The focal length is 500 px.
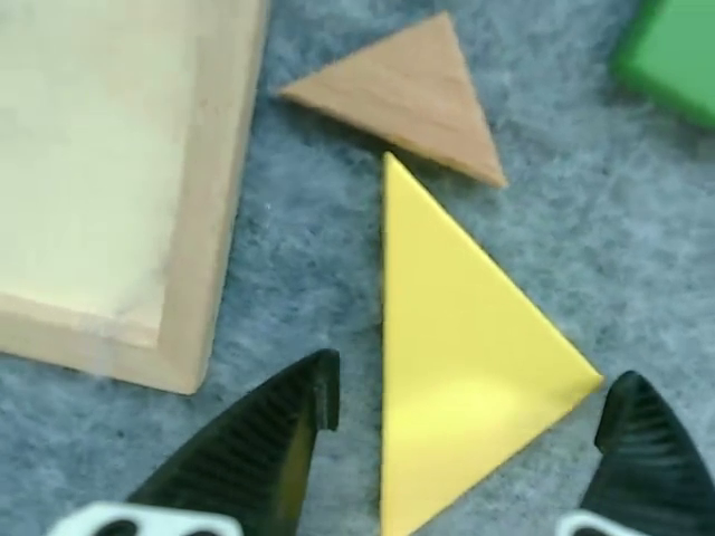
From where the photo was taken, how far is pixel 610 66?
0.330ft

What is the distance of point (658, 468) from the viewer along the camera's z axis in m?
0.084

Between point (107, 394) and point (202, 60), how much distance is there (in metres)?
0.081

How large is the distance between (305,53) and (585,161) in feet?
0.205

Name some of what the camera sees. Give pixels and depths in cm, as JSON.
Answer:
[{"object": "yellow triangle", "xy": [446, 324], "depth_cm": 10.9}, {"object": "brown triangle", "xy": [408, 94], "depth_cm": 9.5}, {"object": "green square", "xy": [669, 57], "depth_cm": 9.3}]

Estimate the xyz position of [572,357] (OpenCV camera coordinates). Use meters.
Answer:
(0.045, 0.020, 0.113)

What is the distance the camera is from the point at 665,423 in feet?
0.309

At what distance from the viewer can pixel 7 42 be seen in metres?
0.099

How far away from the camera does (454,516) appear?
0.433 ft

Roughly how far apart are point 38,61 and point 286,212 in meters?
0.057

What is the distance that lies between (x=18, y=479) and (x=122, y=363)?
54 mm

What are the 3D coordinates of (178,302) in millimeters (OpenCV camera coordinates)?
(-40, 7, 106)

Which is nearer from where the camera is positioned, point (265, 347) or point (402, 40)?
point (402, 40)

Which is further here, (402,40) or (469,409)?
(469,409)

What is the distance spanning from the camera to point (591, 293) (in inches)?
4.53

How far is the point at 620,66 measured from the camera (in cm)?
9.6

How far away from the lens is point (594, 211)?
4.33 inches
